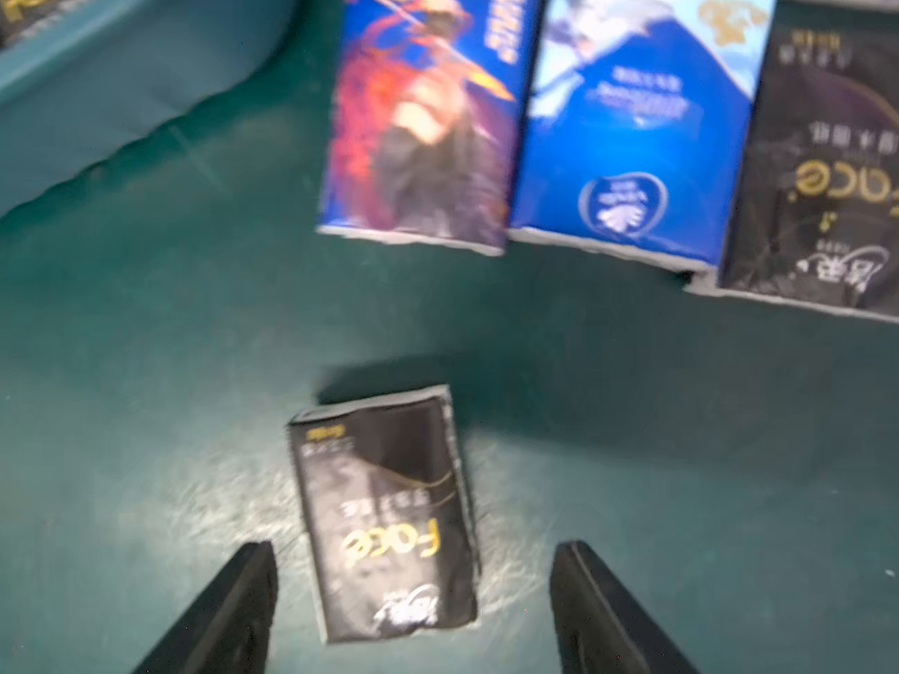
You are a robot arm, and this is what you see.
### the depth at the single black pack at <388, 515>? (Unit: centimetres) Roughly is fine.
Roughly 14 centimetres.

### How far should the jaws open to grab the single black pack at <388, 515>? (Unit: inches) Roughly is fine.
Probably around 2 inches.

